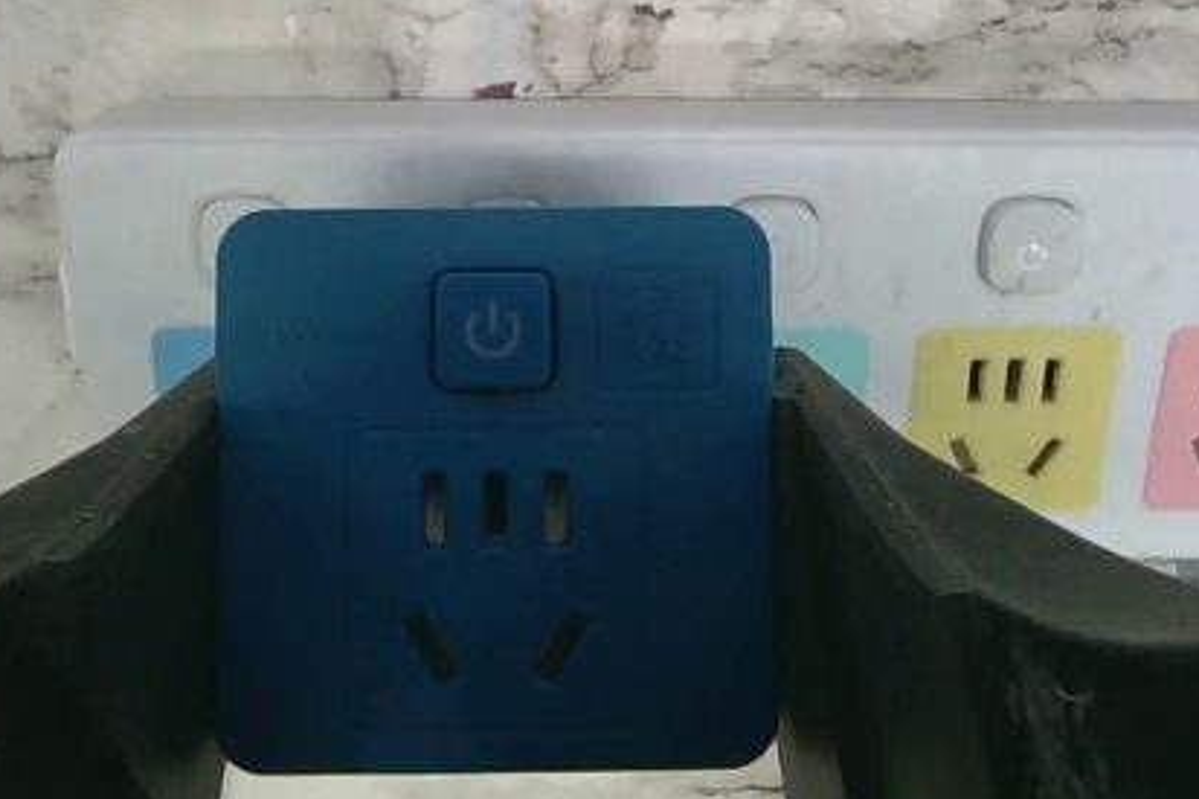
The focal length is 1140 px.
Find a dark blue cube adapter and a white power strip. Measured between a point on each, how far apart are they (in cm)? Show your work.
Dark blue cube adapter: pixel (500, 521), depth ≈ 12.4 cm
White power strip: pixel (1185, 323), depth ≈ 18.7 cm
Difference in the image plane ≈ 11.1 cm
Depth difference = 18.7 - 12.4 = 6.3 cm
Distance = sqrt(difference in the image plane^2 + depth difference^2) = sqrt(11.1^2 + 6.3^2) = 12.8 cm
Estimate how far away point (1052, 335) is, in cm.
19.0
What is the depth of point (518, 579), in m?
0.123
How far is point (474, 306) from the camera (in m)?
0.123
